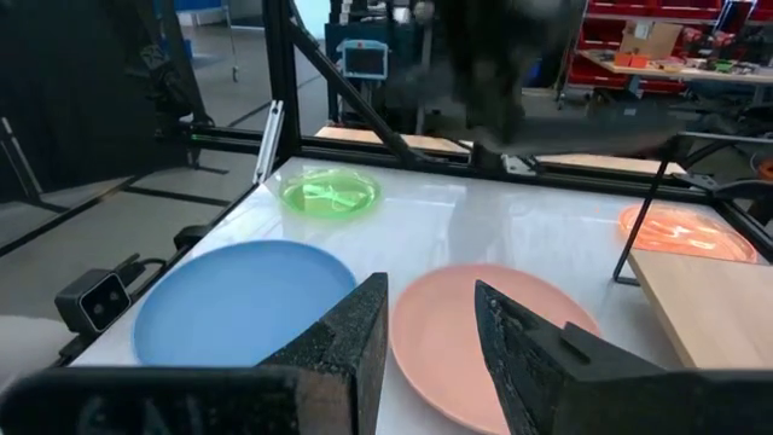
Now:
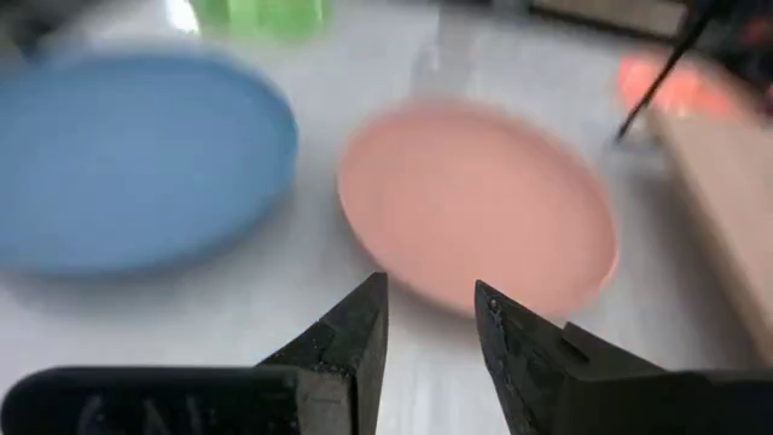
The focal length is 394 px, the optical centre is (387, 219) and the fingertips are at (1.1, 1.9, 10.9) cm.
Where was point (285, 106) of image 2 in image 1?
[346, 269]
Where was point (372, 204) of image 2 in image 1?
[412, 343]
